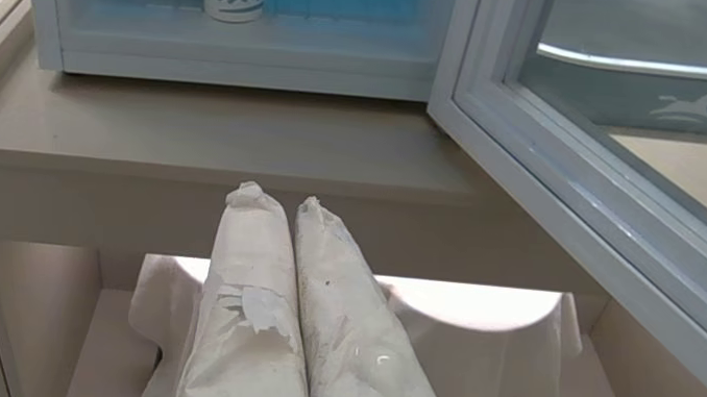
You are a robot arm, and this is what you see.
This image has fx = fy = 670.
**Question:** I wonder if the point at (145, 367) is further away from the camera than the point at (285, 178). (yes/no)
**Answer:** Yes.

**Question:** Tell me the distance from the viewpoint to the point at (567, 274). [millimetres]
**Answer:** Approx. 626 mm.

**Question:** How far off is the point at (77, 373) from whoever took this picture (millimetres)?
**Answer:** Approx. 921 mm.

